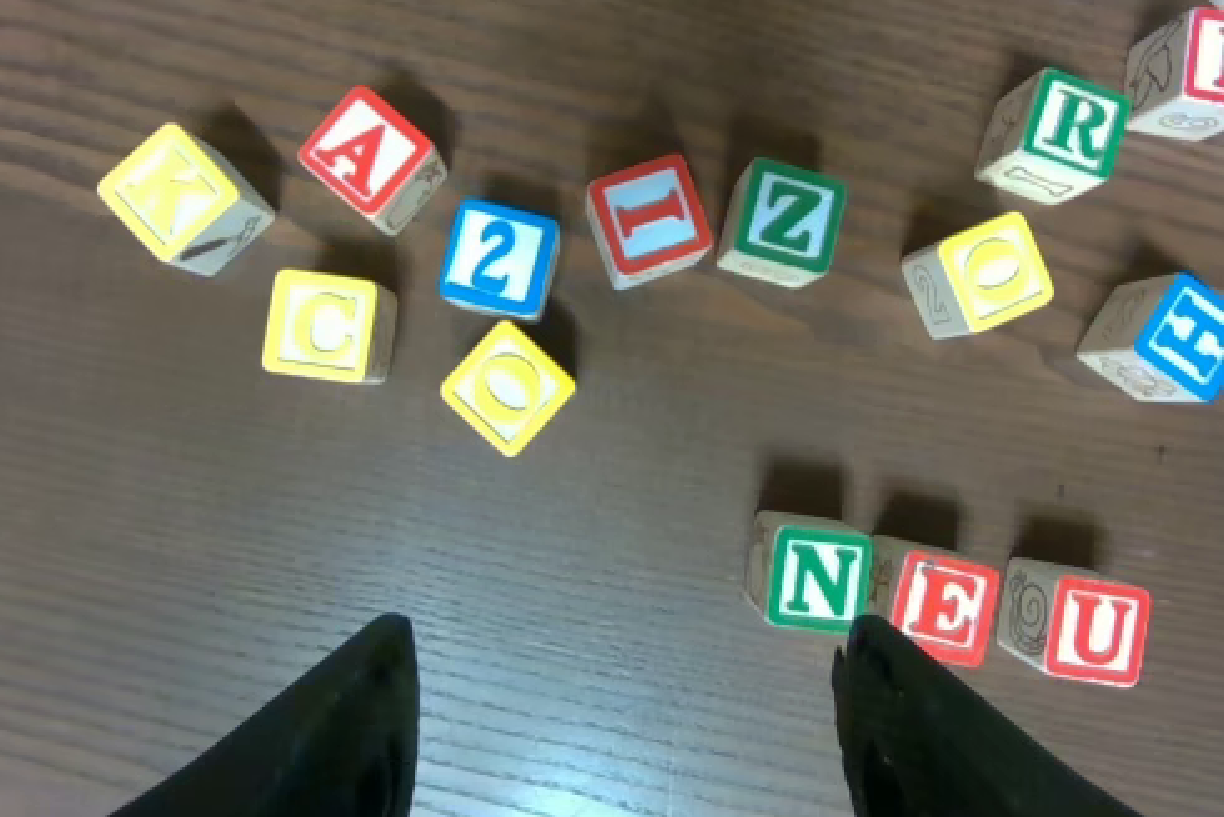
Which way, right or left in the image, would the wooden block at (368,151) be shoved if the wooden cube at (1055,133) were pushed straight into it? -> left
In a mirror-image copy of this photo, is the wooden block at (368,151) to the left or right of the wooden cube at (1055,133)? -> right
